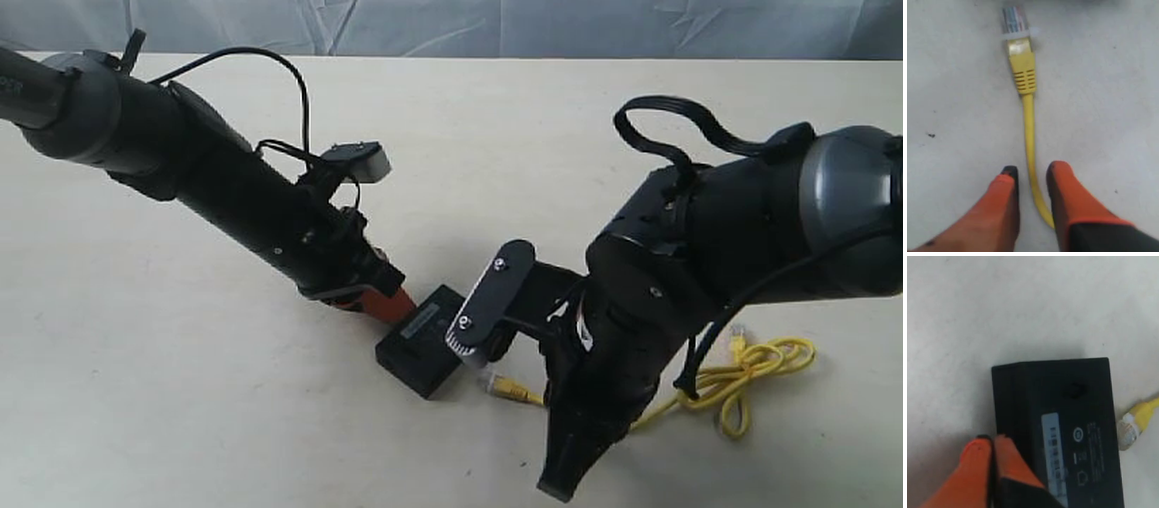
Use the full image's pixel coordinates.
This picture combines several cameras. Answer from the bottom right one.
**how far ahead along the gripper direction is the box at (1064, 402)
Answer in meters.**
The box at (1064, 402) is 0.007 meters ahead.

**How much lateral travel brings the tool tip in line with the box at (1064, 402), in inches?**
Looks like 1.1 inches to the right.

